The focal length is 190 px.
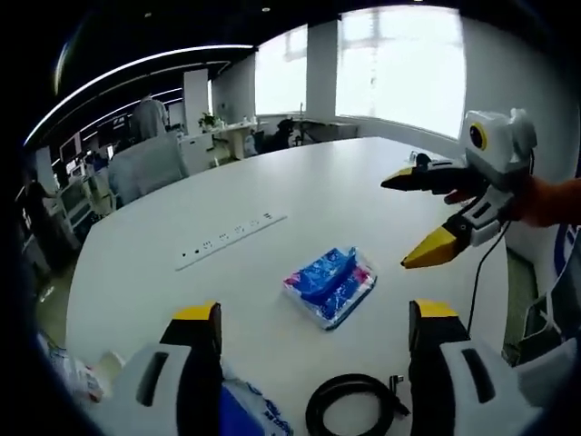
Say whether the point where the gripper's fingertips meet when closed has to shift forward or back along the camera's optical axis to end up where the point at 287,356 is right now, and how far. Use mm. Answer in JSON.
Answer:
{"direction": "forward", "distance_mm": 84}

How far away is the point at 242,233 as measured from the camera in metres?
0.42

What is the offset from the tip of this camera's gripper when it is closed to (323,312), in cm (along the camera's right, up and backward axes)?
(2.3, -7.5, -12.5)

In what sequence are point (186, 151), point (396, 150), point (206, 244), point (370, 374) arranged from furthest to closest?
1. point (186, 151)
2. point (396, 150)
3. point (206, 244)
4. point (370, 374)

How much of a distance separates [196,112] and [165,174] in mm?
4726

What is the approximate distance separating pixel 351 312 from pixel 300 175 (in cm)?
55.6

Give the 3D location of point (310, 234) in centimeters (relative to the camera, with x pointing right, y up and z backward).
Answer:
(0.5, -2.4, -42.2)

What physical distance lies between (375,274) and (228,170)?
76.6 centimetres

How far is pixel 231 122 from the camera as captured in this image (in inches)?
176.94

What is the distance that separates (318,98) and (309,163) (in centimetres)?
229.3

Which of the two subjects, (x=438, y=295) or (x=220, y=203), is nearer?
(x=438, y=295)

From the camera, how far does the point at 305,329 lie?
24.3 centimetres

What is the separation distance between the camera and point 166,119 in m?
1.73

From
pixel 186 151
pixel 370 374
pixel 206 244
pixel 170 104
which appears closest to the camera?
pixel 370 374

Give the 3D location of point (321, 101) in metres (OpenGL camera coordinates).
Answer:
(0.194, 1.820, -2.441)

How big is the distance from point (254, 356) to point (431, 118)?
7.985ft

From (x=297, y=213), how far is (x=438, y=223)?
0.40 metres

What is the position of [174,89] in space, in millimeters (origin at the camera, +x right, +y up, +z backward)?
(-4012, 4015, -3603)

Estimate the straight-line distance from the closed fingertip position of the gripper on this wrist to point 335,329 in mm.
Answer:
160

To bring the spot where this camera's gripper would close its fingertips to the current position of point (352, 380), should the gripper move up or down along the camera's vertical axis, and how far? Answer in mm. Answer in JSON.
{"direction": "down", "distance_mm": 137}

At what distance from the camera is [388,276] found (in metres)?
0.32

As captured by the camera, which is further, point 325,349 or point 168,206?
point 168,206

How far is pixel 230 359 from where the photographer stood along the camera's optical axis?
0.20 meters

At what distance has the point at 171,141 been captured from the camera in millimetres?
830

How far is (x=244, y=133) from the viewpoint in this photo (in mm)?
3076

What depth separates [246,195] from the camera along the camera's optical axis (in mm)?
580
